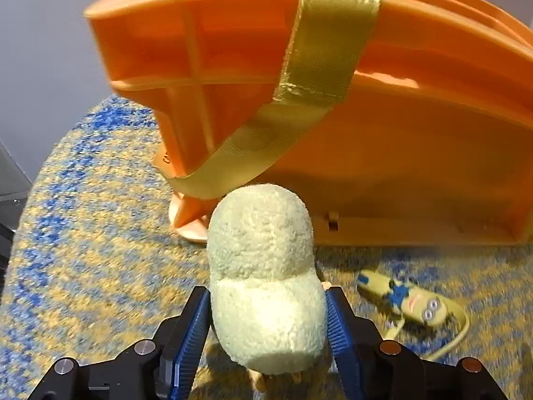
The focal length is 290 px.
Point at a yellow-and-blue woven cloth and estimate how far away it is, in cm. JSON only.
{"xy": [97, 268], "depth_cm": 15.7}
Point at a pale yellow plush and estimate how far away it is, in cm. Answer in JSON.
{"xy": [268, 303], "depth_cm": 9.3}
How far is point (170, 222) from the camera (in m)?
0.177
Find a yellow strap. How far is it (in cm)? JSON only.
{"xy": [335, 16], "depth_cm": 5.3}
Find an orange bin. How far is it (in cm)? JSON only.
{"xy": [462, 127], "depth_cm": 9.5}
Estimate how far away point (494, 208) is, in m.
0.152
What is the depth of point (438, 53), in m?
0.063
